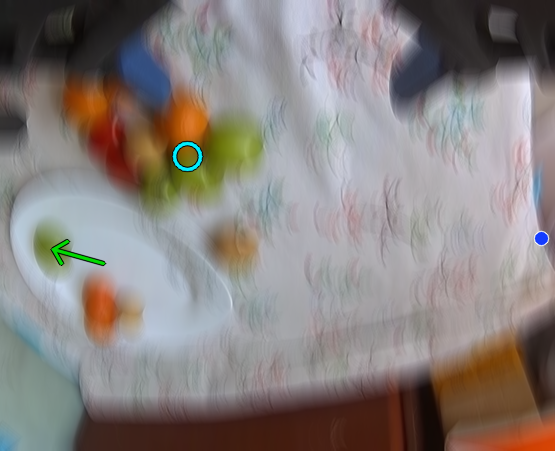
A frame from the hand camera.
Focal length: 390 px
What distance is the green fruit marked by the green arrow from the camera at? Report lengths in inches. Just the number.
10.9

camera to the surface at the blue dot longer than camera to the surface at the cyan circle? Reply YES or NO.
YES

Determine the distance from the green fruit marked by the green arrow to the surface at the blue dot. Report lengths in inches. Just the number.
17.3

